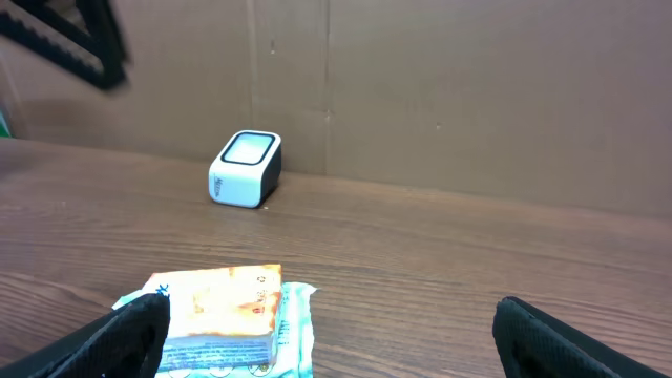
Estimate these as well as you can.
Point (553, 323) has a depth from the camera of 74 mm.
The brown cardboard wall at (474, 95) has a depth from the camera of 538 mm.
The white barcode scanner at (245, 167) has a depth from the camera of 522 mm.
The packet at (227, 313) has a depth from the camera of 164 mm.
Point (214, 71) has a depth from the camera of 634 mm.
Point (443, 75) has a depth from the camera of 538 mm.
The image puts point (390, 39) at a depth of 536 mm.
